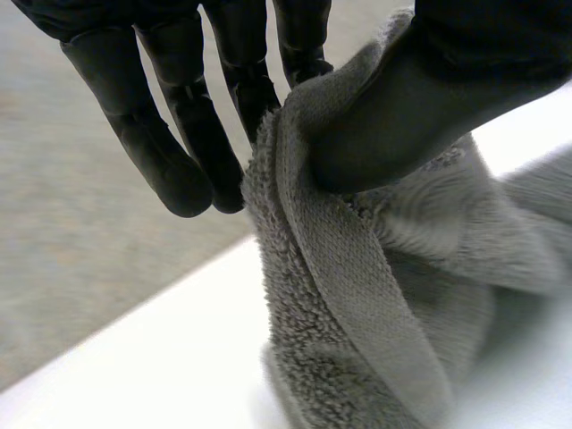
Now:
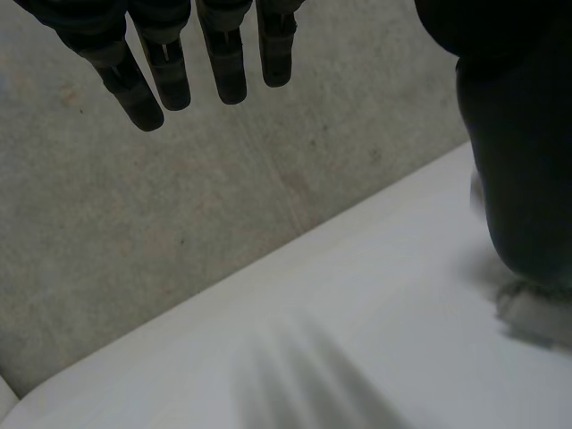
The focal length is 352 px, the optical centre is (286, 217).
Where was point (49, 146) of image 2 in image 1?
out of view
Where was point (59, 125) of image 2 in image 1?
out of view
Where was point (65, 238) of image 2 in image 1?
out of view
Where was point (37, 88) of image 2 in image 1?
out of view
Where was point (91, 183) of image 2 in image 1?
out of view
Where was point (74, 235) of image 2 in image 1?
out of view
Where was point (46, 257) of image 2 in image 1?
out of view
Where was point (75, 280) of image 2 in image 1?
out of view
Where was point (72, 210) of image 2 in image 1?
out of view
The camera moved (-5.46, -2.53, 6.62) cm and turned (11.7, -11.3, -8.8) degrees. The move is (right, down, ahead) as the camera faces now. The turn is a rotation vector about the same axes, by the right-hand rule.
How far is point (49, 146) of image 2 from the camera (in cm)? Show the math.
In image 1: out of view, so can't triangulate
Depth by eye ~ 55.7 cm
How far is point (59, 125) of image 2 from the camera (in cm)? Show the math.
In image 1: out of view, so can't triangulate
Depth by eye ~ 55.9 cm
